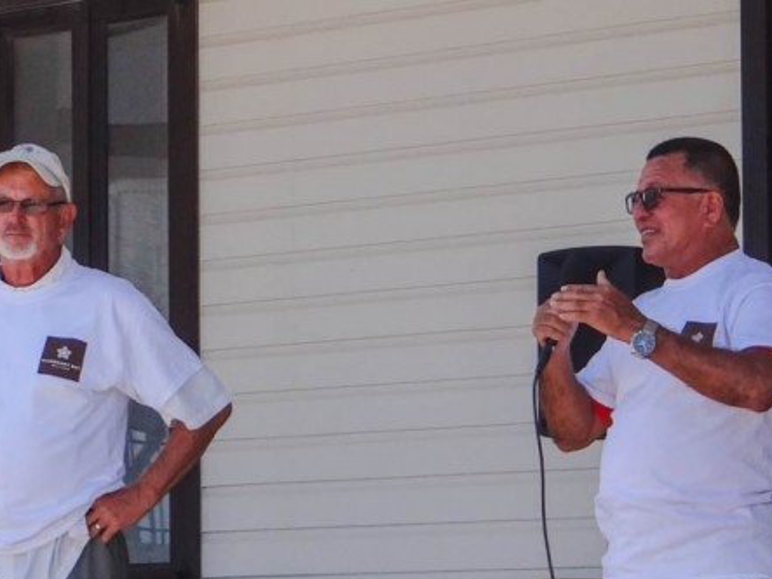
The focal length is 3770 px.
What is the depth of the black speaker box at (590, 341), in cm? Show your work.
Edge pixels: (536, 280), (663, 280)
Physical size ≈ 25.7 cm
Size in pixels = 663 − 536 = 127 px
Depth = focal length × physical size ÷ size in pixels = 3770 × 25.7 ÷ 127 = 762.9 cm
